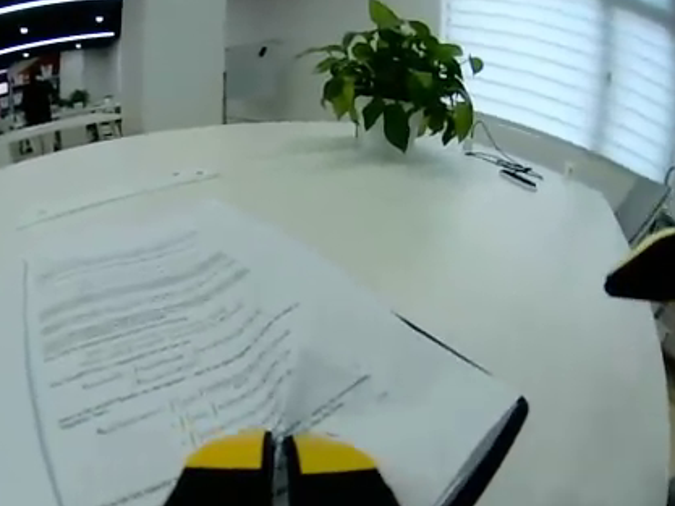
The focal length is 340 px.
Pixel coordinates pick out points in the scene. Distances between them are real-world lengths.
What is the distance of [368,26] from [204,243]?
9.004 ft

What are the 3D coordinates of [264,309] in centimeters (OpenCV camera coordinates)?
(-3.9, 3.1, 18.1)

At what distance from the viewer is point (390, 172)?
1.928 ft

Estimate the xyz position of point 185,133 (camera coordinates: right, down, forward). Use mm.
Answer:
(-409, -343, 840)

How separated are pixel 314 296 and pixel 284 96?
3143mm

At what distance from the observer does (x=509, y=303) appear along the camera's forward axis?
0.795 feet

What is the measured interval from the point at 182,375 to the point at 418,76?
24.71 inches

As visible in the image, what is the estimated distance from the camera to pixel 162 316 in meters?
0.163

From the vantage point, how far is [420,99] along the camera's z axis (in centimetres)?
59.1

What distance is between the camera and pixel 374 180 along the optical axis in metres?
0.509

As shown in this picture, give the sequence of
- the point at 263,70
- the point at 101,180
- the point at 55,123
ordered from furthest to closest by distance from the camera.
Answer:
the point at 263,70 > the point at 55,123 > the point at 101,180

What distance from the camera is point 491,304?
0.779 ft

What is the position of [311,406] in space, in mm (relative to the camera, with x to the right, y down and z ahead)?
(-9, 62, 128)

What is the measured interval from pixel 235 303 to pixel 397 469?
123mm

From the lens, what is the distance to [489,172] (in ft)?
2.656

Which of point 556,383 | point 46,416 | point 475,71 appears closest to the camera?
point 46,416

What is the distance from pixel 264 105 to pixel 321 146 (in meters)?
2.740

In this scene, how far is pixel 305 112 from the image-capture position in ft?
9.313

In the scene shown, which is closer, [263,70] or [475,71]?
[475,71]

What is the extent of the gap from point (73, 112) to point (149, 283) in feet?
16.415

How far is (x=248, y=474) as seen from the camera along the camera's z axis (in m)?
0.068

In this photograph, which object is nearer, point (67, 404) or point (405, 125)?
point (67, 404)

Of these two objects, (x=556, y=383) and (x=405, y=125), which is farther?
(x=405, y=125)
